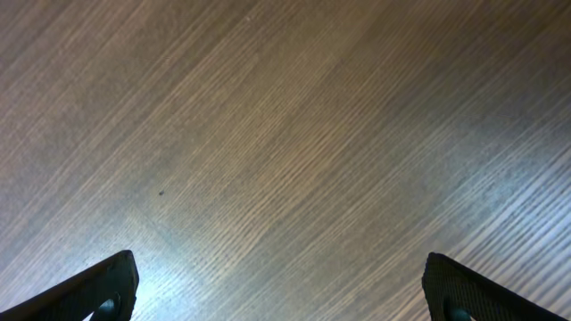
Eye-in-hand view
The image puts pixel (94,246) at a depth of 25 centimeters.
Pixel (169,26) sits 24 centimeters from the camera.
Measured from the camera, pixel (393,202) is 23 centimeters away.
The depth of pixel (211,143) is 24 centimeters.
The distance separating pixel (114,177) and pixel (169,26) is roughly 14 centimeters.
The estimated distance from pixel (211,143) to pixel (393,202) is 16 centimeters.
